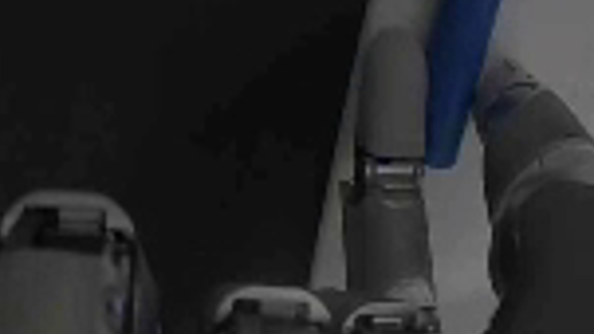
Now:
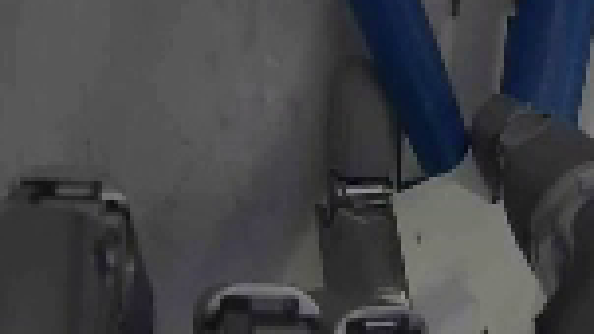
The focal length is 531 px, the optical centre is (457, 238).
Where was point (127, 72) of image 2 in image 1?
[544, 29]
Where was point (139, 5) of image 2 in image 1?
out of view
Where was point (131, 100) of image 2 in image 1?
[538, 47]
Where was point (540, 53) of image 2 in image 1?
out of view
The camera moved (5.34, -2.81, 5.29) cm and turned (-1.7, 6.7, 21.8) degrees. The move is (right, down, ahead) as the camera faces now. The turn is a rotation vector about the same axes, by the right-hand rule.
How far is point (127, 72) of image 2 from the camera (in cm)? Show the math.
Match in image 1: (544, 29)
Lens distortion: too large to triangulate
Depth ≈ 9.2 cm
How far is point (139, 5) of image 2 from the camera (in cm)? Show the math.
Match in image 1: out of view, so can't triangulate
Depth ≈ 8.9 cm
